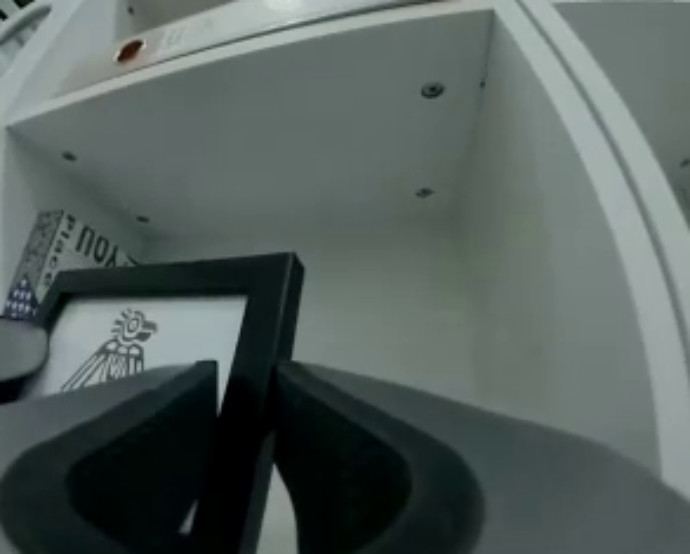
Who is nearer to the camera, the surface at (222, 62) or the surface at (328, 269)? the surface at (222, 62)
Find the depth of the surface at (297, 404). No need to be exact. 11 cm
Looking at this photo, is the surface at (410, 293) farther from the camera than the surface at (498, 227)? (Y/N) Y
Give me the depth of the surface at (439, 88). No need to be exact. 22 cm
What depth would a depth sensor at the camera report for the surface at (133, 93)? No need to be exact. 19 cm
